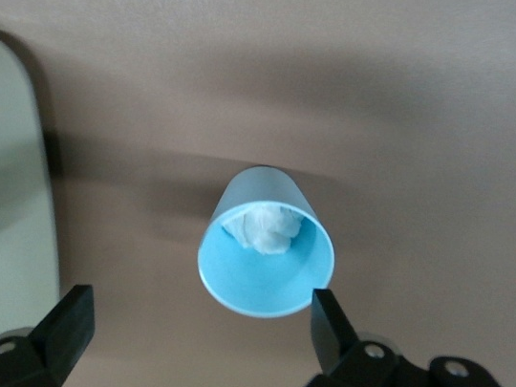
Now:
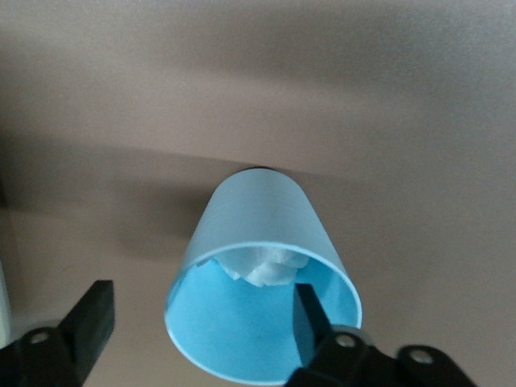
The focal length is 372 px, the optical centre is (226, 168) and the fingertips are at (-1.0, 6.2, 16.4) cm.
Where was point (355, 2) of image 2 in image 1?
[331, 49]
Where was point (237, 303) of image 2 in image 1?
[246, 265]
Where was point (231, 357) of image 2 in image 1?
[242, 297]
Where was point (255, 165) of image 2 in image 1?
[260, 164]
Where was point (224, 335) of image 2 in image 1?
[237, 285]
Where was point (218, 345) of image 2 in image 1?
[234, 291]
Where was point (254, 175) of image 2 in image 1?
[259, 171]
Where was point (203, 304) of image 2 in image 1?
[222, 265]
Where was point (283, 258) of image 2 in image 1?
[280, 227]
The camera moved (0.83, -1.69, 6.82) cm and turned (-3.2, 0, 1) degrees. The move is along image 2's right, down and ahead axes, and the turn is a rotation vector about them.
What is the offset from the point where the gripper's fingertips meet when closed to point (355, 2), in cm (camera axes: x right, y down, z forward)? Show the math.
In image 1: (331, 49)
Lens distortion: small
Corrected for the turn = (331, 49) rotated by (3.2, 0, -1) degrees = (331, 24)
Parallax in x = 331 - 355 = -24 px
Pixels from centre = 331 - 226 = 105 px
Depth = (focal length * move right - pixels from centre * move ahead) / parallax = (372 * 0.83 - 105 * 6.82) / (-24) = (308.76 - 716.1) / (-24) = -407.34 / (-24) = 17.0 cm
Right of the camera ~ 6.0 cm
Down from the camera ~ -7.7 cm
From the fingertips = (right, down, depth) - fingertips = (6.0, -7.7, 17.0) - (-1.0, 6.2, 16.4) = (7.0, -13.9, 0.6) cm
If I closed now, would that point be between the fingertips? no
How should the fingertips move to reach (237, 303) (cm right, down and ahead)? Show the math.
In image 1: (246, 265)
Lens distortion: small
Corrected for the turn = (246, 265) rotated by (3.2, 0, -1) degrees = (247, 243)
Parallax in y = 243 - 303 = -60 px
Pixels from centre = 243 - 168 = 75 px
Depth = (focal length * move down - pixels from centre * move ahead) / parallax = (372 * (-1.69) - 75 * 6.82) / (-60) = (-628.68 - 511.5) / (-60) = -1140.18 / (-60) = 19.0 cm
Right of the camera = (x - centre x) * depth / focal length = (237 - 226) * 19.0 / 372 = 0.6 cm
Down from the camera = (y - centre y) * depth / focal length = (303 - 168) * 19.0 / 372 = 6.9 cm
From the fingertips = (right, down, depth) - fingertips = (0.6, 6.9, 19.0) - (-1.0, 6.2, 16.4) = (1.6, 0.7, 2.6) cm
If I closed now, would that point be between the fingertips? no
